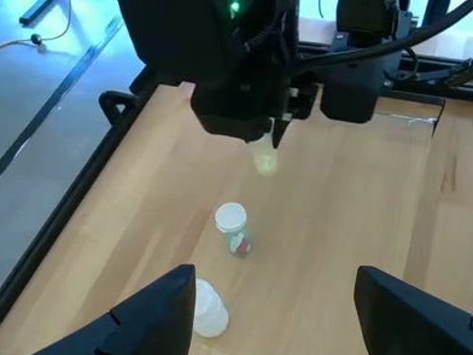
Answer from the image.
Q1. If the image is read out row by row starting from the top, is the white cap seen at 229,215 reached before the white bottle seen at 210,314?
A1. Yes.

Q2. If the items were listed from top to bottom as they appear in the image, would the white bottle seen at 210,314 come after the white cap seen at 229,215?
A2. Yes.

